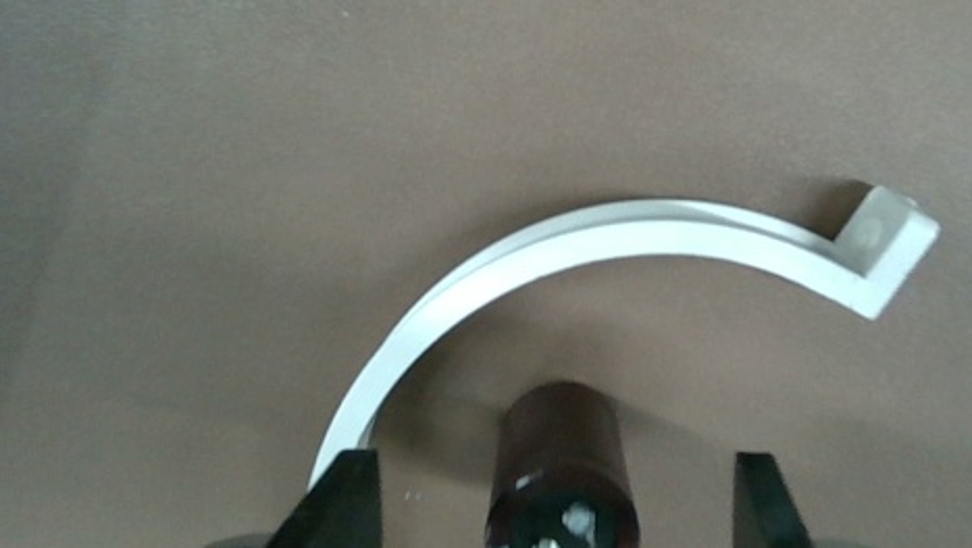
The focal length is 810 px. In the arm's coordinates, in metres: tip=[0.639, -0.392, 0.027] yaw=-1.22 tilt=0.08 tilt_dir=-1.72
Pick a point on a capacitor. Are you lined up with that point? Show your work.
Capacitor: at (563, 501)
Where the gripper would land: (555, 514)
Gap right in the picture ≈ 0.002 m
Gap up in the picture ≈ 0.011 m
Picture right, in the arm's axes = (cos(yaw), sin(yaw)) = (cos(-1.22), sin(-1.22)) = (0.344, -0.939)
Picture up, in the arm's axes = (-sin(yaw), cos(yaw)) = (0.939, 0.344)
Move = gap right × picture right + gap up × picture up = 0.002 × (0.344, -0.939) + 0.011 × (0.939, 0.344) = (0.011, 0.002) m
Goal = tip + move = (0.639, -0.392) + (0.011, 0.002) = (0.650, -0.390) m
Length of the move = √(0.011² + 0.002²) = 0.011 m
Lined up (within 0.02 m)? 0.011 < 0.02, so yes
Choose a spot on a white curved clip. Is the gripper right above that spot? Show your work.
White curved clip: at (621, 232)
Where the gripper would land: (555, 514)
Gap right in the picture ≈ 0.015 m
Gap up in the picture ≈ 0.056 m
Picture right, in the arm's axes = (cos(yaw), sin(yaw)) = (cos(-1.22), sin(-1.22)) = (0.344, -0.939)
Picture up, in the arm's axes = (-sin(yaw), cos(yaw)) = (0.939, 0.344)
Move = gap right × picture right + gap up × picture up = 0.015 × (0.344, -0.939) + 0.056 × (0.939, 0.344) = (0.058, 0.005) m
Goal = tip + move = (0.639, -0.392) + (0.058, 0.005) = (0.697, -0.387) m
Length of the move = √(0.058² + 0.005²) = 0.058 m
Lined up (within 0.02 m)? 0.058 ≥ 0.02, so no
